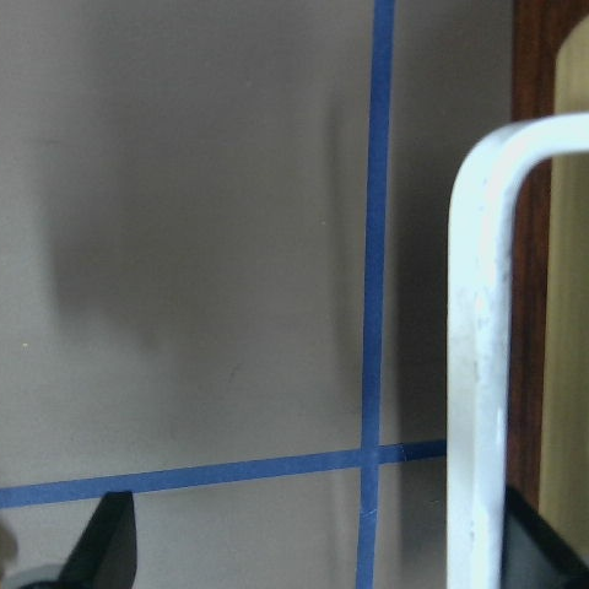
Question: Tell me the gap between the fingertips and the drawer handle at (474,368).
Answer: Approx. 61 millimetres.

